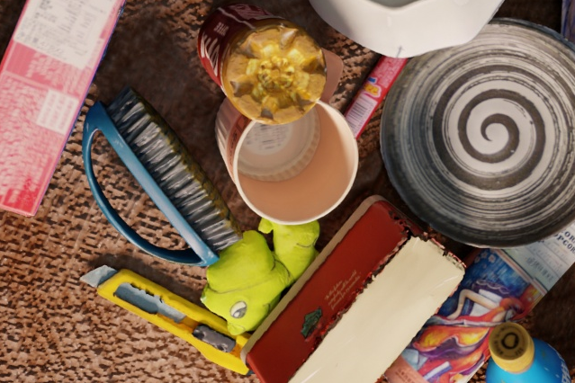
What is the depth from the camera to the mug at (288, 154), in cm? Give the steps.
Edges: (323, 49), (323, 217)
Real span across the view ≈ 11.6 cm
Apparent span = 217 - 49 = 168 px
Focal length ≈ 830 px
Distance = focal length * real span / apparent span = 830 * 11.6 / 168 = 57.3 cm
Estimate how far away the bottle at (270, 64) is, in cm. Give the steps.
Edges: (200, 61), (326, 61)
Real span across the view ≈ 7.9 cm
Apparent span = 326 - 200 = 126 px
Distance = focal length * real span / apparent span = 830 * 7.9 / 126 = 52.0 cm
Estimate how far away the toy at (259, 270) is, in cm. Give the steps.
Edges: (318, 222), (228, 329)
Real span across the view ≈ 10.7 cm
Apparent span = sqrt((318 - 228)^2 + (329 - 222)^2) = 140 px
Distance = focal length * real span / apparent span = 830 * 10.7 / 140 = 63.4 cm
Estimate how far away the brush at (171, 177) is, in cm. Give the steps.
Edges: (92, 106), (209, 265)
Real span across the view ≈ 13.9 cm
Apparent span = sqrt((209 - 92)^2 + (265 - 106)^2) = 197 px
Distance = focal length * real span / apparent span = 830 * 13.9 / 197 = 58.6 cm
